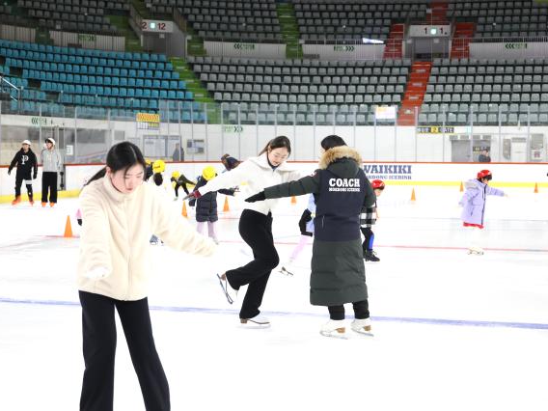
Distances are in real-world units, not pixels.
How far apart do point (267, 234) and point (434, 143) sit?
26556 mm

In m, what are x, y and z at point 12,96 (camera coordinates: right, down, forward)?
(-8.32, -3.45, 28.08)

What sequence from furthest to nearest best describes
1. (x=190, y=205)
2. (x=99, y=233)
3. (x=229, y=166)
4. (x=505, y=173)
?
(x=505, y=173), (x=229, y=166), (x=190, y=205), (x=99, y=233)

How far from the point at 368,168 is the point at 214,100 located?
10072 millimetres

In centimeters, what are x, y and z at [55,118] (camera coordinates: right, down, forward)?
(-625, -250, 2531)

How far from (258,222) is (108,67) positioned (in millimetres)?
34486

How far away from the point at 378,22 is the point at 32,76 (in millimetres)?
19120

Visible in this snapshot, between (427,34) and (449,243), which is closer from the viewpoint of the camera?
(449,243)

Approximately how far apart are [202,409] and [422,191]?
83.7 feet

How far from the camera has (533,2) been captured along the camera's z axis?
46.5m

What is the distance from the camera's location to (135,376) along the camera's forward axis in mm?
5194

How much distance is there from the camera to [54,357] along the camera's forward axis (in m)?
5.70

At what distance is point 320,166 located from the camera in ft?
20.8

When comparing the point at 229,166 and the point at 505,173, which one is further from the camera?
the point at 505,173

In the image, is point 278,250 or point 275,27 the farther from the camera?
point 275,27

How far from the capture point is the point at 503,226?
1667 cm

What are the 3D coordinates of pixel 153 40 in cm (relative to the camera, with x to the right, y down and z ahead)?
(-604, -832, 4449)

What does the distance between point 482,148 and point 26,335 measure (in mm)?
27856

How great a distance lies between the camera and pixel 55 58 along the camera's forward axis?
126ft

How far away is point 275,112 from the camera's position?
33.6 meters

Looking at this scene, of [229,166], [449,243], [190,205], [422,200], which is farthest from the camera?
[422,200]

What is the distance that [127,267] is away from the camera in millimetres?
3768

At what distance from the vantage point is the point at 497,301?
26.6ft
